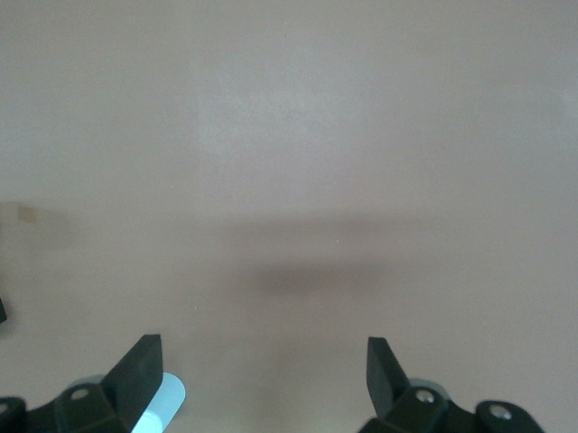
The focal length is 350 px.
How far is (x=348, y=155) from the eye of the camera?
531 mm

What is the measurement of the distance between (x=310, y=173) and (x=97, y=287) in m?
0.394

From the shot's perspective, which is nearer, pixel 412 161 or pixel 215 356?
pixel 412 161

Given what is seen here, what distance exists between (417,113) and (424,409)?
1.619 feet

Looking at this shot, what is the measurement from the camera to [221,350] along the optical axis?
0.586 metres

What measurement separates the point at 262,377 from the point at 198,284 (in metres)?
0.195

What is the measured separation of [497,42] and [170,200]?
53.9 cm

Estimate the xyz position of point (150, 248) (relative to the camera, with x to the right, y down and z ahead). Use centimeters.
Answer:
(-22.6, 4.9, 55.8)

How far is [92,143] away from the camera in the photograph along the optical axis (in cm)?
53.1

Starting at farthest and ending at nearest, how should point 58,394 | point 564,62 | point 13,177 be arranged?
point 58,394 > point 13,177 > point 564,62

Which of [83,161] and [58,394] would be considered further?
[58,394]

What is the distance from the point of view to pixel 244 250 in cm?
55.7

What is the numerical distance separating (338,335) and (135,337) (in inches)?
13.42

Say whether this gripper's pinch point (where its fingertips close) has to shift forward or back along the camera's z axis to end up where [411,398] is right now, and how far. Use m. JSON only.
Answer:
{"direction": "back", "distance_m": 0.059}

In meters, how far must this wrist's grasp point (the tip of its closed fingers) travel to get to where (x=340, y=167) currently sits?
0.404

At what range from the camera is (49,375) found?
59.8cm

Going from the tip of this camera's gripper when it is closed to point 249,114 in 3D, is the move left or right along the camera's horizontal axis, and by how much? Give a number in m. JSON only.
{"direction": "left", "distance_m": 0.051}

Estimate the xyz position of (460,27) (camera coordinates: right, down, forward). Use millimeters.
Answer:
(243, -275, 499)

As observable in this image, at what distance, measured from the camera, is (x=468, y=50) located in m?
0.504

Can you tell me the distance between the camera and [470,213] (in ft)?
1.781

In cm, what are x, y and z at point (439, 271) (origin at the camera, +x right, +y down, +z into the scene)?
(23.8, 8.7, 55.9)

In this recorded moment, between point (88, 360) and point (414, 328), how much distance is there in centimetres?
55.4

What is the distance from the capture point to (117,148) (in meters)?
0.532

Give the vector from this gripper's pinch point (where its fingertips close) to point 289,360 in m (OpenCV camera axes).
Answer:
(0.008, 0.181, 0.424)

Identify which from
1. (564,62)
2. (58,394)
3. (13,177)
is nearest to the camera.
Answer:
(564,62)

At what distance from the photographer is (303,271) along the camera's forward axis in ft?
1.844

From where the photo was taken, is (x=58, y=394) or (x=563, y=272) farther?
(x=58, y=394)
